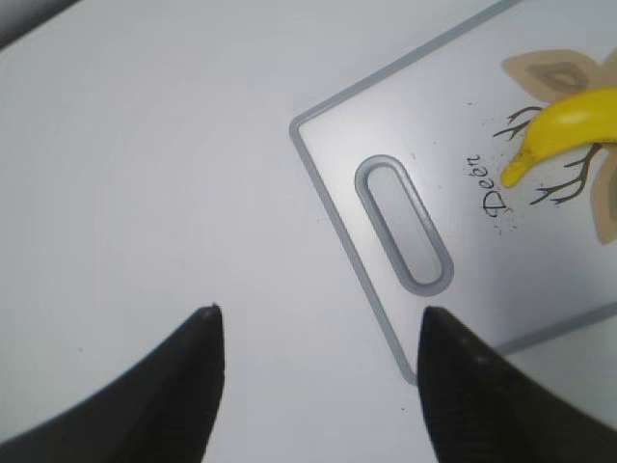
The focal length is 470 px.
the banana offset from gripper (L/R) (centimeters)	16.1 to the right
